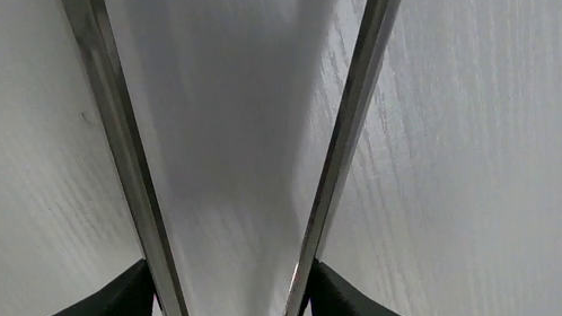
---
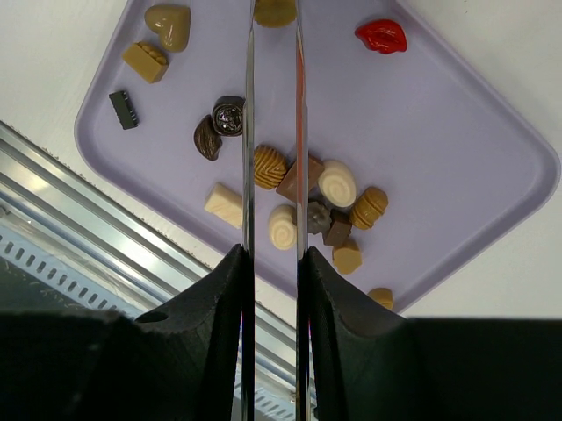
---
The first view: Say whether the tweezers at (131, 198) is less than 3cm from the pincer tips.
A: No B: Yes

A

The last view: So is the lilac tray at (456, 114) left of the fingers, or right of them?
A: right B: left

A

